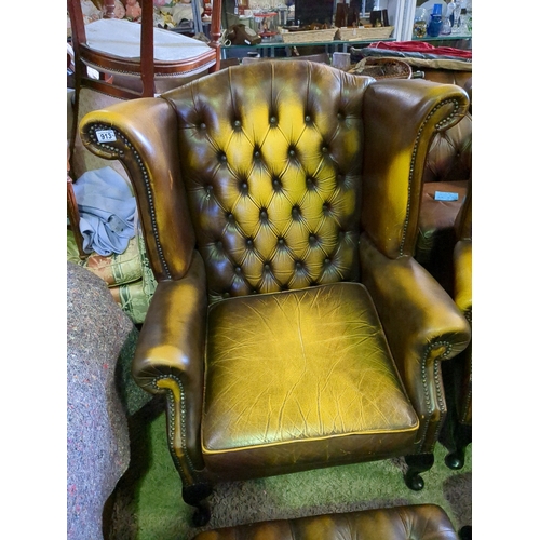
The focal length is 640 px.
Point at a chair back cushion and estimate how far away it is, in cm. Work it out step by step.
Location: (273, 175)
Endpoints: (269, 63), (278, 289)
Size in pixels = √((278 − 269)² + (289 − 63)²) = 226 px
Actual size ≈ 62.2 cm
Distance = focal length × actual size / size in pixels = 640 × 62.2 / 226 = 176.1 cm
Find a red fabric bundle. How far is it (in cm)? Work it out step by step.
Location: (421, 48)
Endpoints: (372, 43), (471, 53)
Size in pixels = √((471 − 372)² + (53 − 43)²) = 100 px
Actual size ≈ 44.2 cm
Distance = focal length × actual size / size in pixels = 640 × 44.2 / 100 = 282.9 cm
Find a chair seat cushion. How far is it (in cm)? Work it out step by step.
Location: (301, 380)
Endpoints: (206, 378), (401, 385)
Size in pixels = √((401 − 206)² + (385 − 378)²) = 195 px
Actual size ≈ 47.1 cm
Distance = focal length × actual size / size in pixels = 640 × 47.1 / 195 = 154.6 cm
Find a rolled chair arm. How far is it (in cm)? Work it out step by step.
Location: (177, 359)
Endpoints: (188, 480), (194, 257)
Size in pixels = √((194 − 188)² + (480 − 257)²) = 223 px
Actual size ≈ 51.2 cm
Distance = focal length × actual size / size in pixels = 640 × 51.2 / 223 = 146.9 cm
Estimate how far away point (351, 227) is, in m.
1.84
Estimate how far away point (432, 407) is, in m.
1.50
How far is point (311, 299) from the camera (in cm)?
180.1
